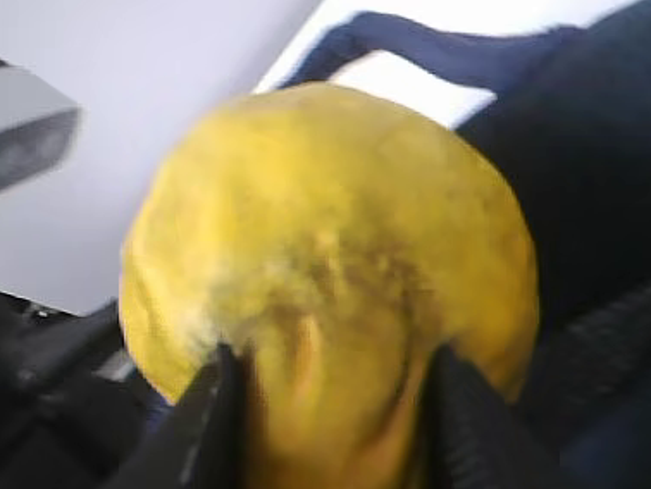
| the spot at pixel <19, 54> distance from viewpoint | 62.6 centimetres |
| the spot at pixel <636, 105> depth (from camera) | 14.4 centimetres |
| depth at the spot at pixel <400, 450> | 10.4 centimetres |
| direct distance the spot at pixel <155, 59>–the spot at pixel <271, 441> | 58.9 centimetres |
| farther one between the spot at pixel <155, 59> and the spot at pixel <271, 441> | the spot at pixel <155, 59> |
